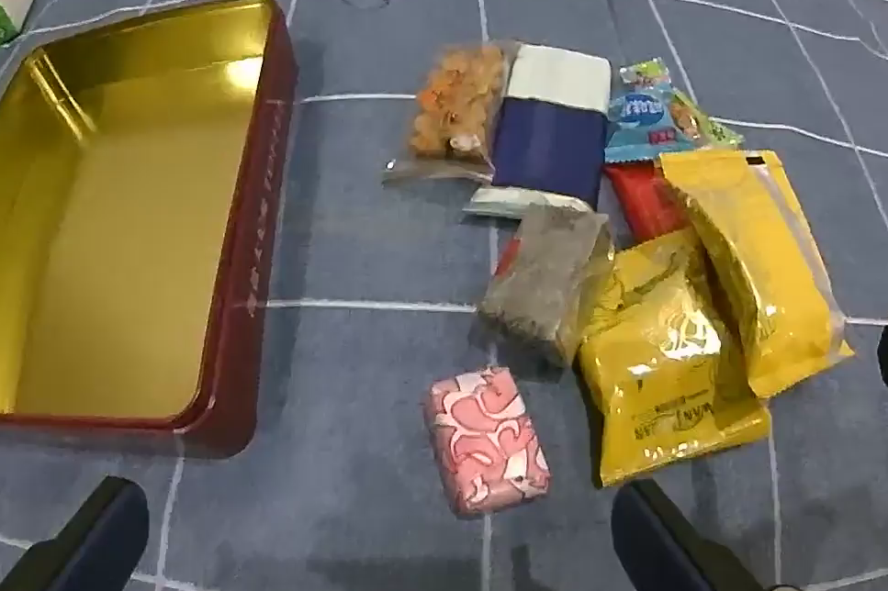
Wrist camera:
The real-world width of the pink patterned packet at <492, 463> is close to 3.5 centimeters.
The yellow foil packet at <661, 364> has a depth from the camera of 19.2 centimeters.
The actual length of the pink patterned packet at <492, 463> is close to 5.0 centimeters.
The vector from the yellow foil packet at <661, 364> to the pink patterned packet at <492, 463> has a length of 7.5 centimeters.
